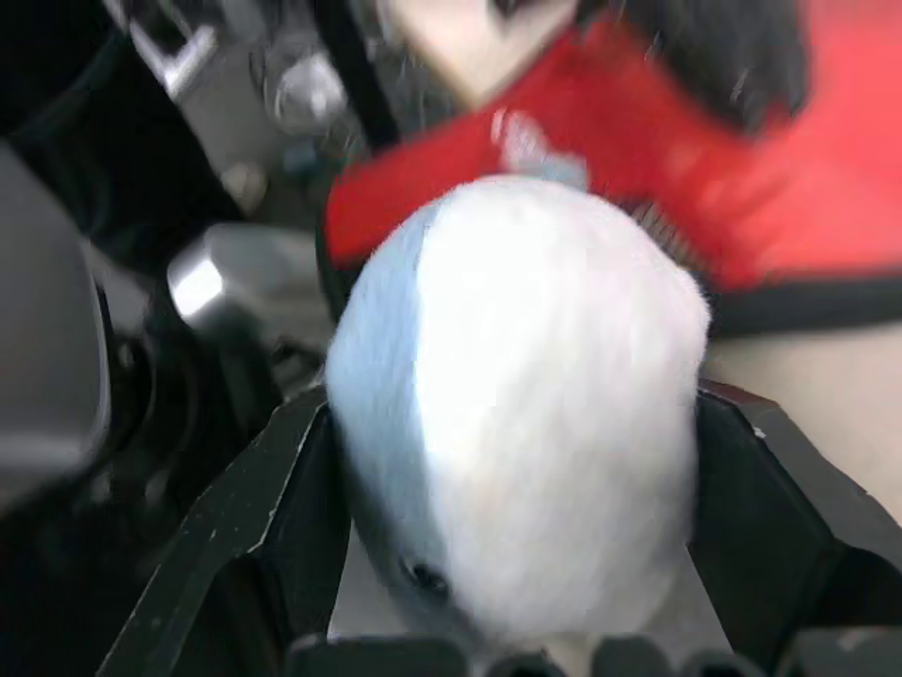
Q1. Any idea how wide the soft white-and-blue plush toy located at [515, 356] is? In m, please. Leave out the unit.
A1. 0.052

